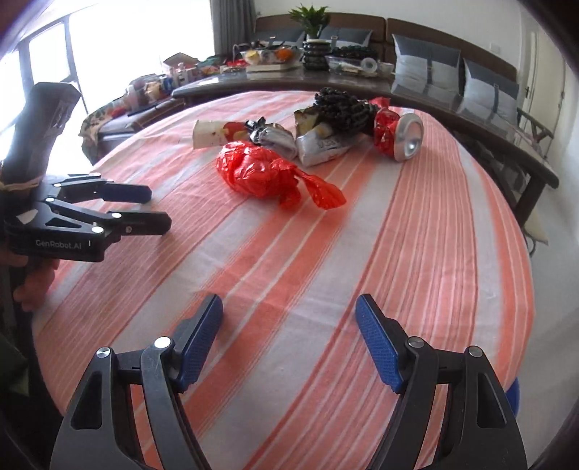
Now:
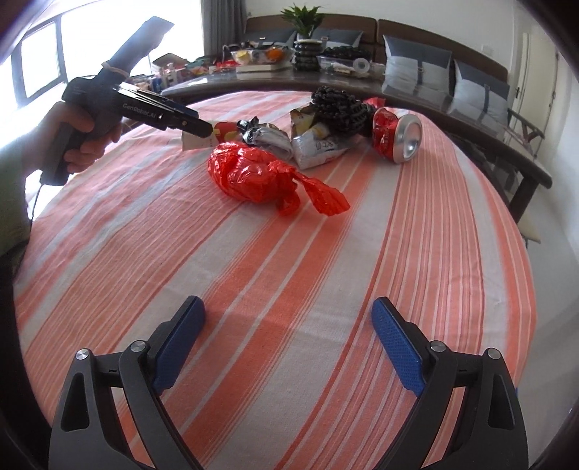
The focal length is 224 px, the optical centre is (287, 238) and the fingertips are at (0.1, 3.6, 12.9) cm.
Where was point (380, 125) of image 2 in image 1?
[381, 124]
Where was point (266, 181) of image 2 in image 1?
[269, 177]
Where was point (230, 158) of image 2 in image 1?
[236, 157]
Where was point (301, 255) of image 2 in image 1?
[299, 246]
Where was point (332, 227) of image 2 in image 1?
[330, 220]
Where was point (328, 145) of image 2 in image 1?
[331, 144]
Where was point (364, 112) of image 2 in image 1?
[365, 111]
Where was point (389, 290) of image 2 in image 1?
[381, 281]
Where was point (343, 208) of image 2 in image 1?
[339, 203]
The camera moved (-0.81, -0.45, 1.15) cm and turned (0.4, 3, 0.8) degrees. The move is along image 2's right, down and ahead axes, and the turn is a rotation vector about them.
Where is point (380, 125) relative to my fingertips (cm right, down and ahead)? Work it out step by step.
In image 1: (381, 124)
Lens distortion: large, but it has little effect on this depth
With the camera's turn undone = (381, 124) rotated by (-0.4, -3, -0.8) degrees = (366, 127)
Disparity in x = 366 - 380 = -14 px
Pixels from centre = 366 - 287 = 79 px
Depth = (focal length * move right - pixels from centre * move ahead) / disparity = (224 * (-0.81) - 79 * 1.15) / (-14) = (-181.44 - 90.85) / (-14) = -272.29 / (-14) = 19.4 cm
Right of the camera ≈ 9.5 cm
Down from the camera ≈ -11.6 cm
Offset = (right, down, depth) - fingertips = (9.5, -11.6, 19.4) - (0.1, 3.6, 12.9) = (9.4, -15.2, 6.5) cm
Is that point where the fingertips would close? no
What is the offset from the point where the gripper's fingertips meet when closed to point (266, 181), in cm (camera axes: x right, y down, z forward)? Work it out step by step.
In image 1: (269, 177)
Lens distortion: small
With the camera's turn undone = (269, 177) rotated by (-0.4, -3, -0.8) degrees = (256, 179)
Disparity in x = 256 - 266 = -10 px
Pixels from centre = 256 - 287 = -31 px
Depth = (focal length * move right - pixels from centre * move ahead) / disparity = (224 * (-0.81) - (-31) * 1.15) / (-10) = (-181.44 - (-35.65)) / (-10) = -145.79 / (-10) = 14.6 cm
Right of the camera = (x - centre x) * depth / focal length = (266 - 287) * 14.6 / 224 = -1.4 cm
Down from the camera = (y - centre y) * depth / focal length = (181 - 238) * 14.6 / 224 = -3.7 cm
Offset = (right, down, depth) - fingertips = (-1.4, -3.7, 14.6) - (0.1, 3.6, 12.9) = (-1.5, -7.3, 1.7) cm
Is that point where the fingertips would close? no
